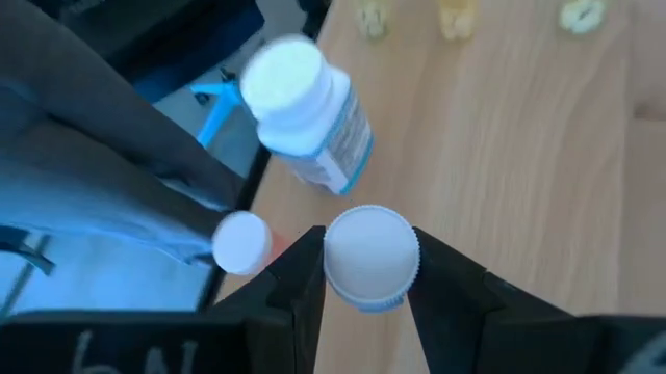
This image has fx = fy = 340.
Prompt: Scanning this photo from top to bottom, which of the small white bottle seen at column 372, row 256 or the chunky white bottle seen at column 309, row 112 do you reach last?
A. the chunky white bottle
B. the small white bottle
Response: B.

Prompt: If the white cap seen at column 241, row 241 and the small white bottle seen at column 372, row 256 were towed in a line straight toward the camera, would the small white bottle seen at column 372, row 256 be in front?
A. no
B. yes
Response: B.

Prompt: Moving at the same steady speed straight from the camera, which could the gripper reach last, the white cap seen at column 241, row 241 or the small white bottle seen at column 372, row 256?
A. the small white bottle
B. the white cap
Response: B.

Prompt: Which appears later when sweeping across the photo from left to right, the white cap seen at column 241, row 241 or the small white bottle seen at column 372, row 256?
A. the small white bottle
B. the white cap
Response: A.

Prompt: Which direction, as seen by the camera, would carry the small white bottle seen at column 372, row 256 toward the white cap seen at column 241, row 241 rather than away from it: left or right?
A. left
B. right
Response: A.

